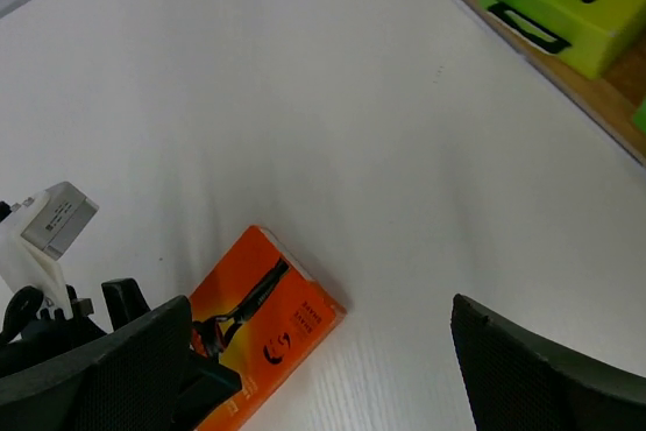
Would the bottom board seen at (639, 78) need to be nudged right or left to be horizontally centred in the image? Format: JSON
Answer: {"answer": "left"}
Compared to the orange pack seen at (261, 330), does the bottom board seen at (639, 78) lie to the left or the right in this wrist-camera image? Format: JSON
Answer: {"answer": "right"}
Regarding the picture, is the bottom board seen at (639, 78) down or up from the orange pack seen at (261, 330)? Format: JSON
Answer: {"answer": "up"}
